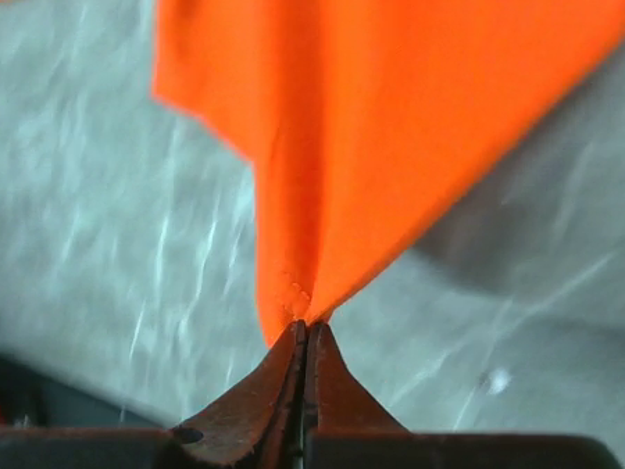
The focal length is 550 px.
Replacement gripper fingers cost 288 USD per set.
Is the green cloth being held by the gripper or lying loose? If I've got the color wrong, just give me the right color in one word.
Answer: Orange
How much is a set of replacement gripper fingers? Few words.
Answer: 288 USD per set
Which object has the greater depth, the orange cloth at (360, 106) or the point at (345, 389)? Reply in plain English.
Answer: The more distant is the orange cloth at (360, 106).
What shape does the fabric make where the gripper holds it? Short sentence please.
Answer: It narrows down to a point at the gripper tips.
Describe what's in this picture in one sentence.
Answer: A dark gripper is pinching the end of a bright orange cloth above a blurry gray-green surface with light streaks.
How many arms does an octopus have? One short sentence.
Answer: An octopus has eight arms.
